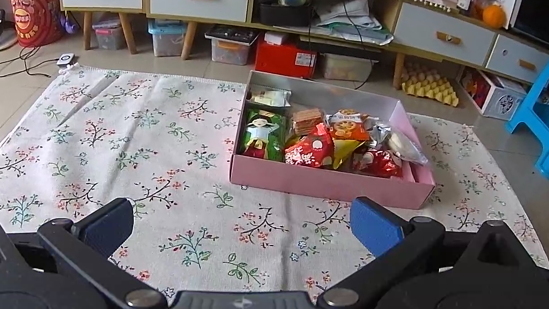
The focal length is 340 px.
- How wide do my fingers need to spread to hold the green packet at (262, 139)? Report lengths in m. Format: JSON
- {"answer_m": 0.046}
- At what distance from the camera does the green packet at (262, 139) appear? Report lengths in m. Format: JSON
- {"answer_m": 0.373}
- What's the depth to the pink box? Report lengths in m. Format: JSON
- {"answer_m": 0.353}
